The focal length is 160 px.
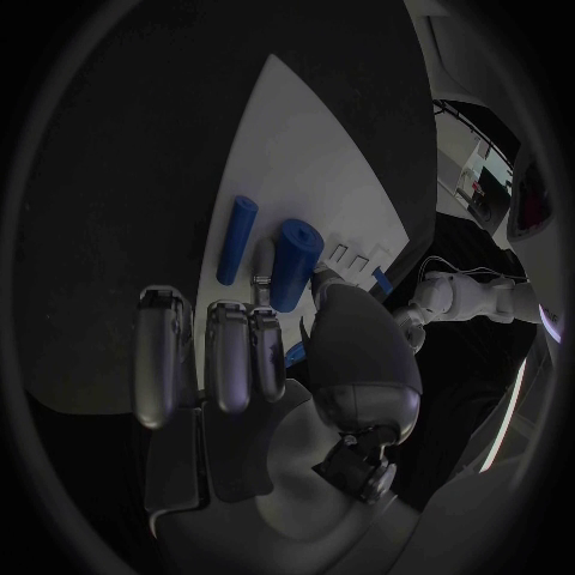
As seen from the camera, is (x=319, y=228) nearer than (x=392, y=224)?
Yes

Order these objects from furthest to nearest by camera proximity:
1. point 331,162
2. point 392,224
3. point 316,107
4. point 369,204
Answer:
1. point 392,224
2. point 369,204
3. point 331,162
4. point 316,107

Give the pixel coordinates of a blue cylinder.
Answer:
(296, 265)

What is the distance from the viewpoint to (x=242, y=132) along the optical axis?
0.066 meters

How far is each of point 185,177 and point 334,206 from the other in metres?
0.113

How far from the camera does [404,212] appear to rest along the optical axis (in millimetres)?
208

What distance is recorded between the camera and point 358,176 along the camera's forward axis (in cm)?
11.7

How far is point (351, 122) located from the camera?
3.30 inches

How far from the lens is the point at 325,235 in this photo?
0.144m

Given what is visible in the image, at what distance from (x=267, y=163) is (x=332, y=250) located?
106 mm

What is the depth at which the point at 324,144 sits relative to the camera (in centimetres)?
8.7

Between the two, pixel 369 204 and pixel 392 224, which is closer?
pixel 369 204

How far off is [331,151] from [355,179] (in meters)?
0.037

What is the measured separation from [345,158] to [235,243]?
0.094m

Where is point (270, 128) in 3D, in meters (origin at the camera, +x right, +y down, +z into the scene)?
(-0.007, -0.067, 0.070)

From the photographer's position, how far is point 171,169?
0.065 metres

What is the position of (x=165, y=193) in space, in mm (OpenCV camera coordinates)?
(-67, -42, 71)

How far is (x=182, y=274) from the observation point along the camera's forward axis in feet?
0.364
